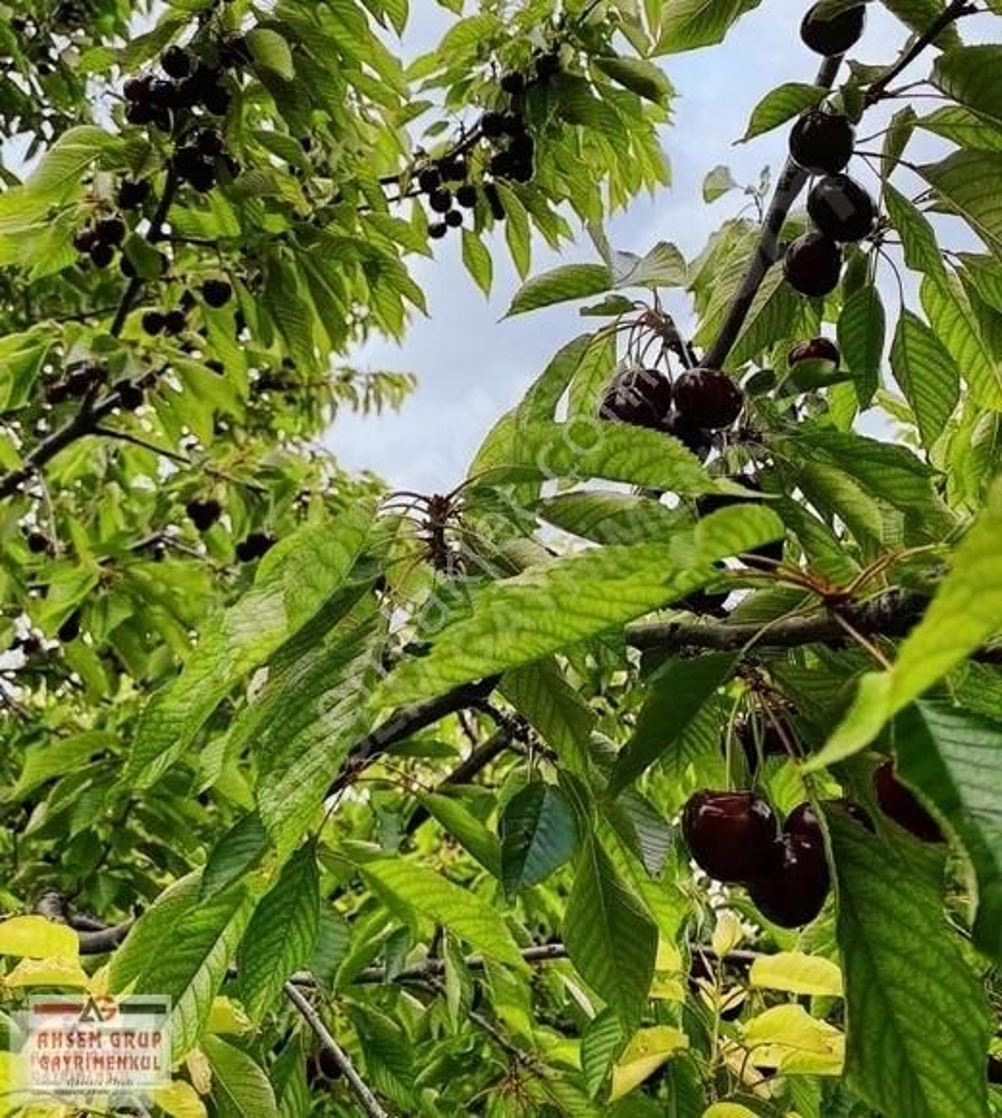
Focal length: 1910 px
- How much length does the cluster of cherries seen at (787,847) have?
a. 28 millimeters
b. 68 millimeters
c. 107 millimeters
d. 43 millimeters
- b
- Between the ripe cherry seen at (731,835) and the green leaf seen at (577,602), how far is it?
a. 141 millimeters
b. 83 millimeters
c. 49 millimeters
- a
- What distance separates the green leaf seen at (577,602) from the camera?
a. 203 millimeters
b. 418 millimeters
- b
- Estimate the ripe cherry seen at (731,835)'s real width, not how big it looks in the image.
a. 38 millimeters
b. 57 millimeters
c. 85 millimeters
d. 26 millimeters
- d
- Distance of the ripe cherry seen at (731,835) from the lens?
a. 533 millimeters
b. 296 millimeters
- a
